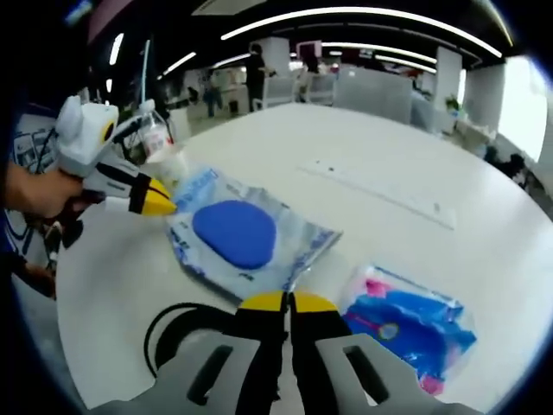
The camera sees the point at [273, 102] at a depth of 214.6 cm.
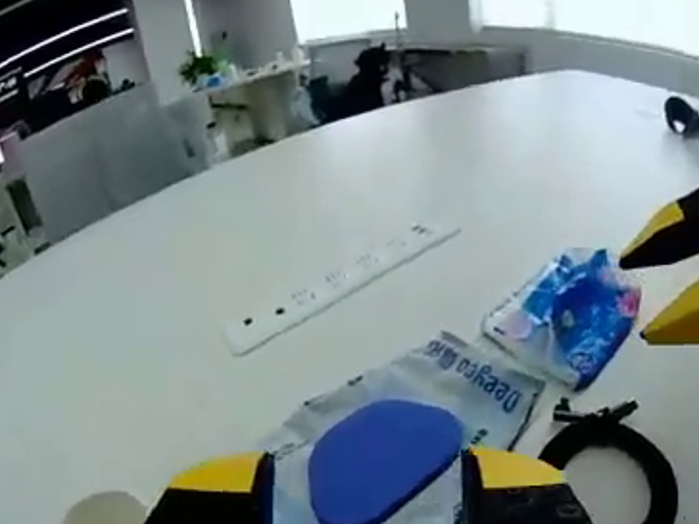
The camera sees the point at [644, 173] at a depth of 54.8 cm.
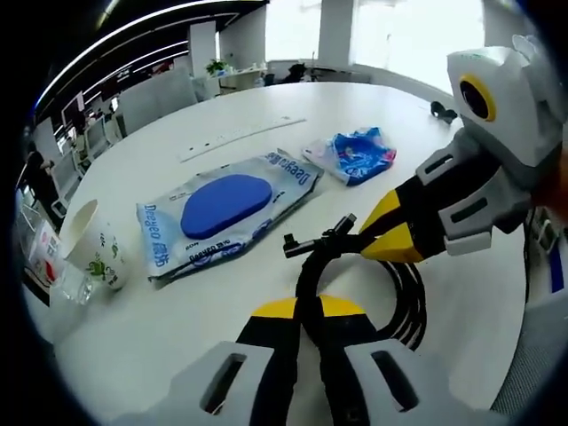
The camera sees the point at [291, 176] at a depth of 22.2 cm.
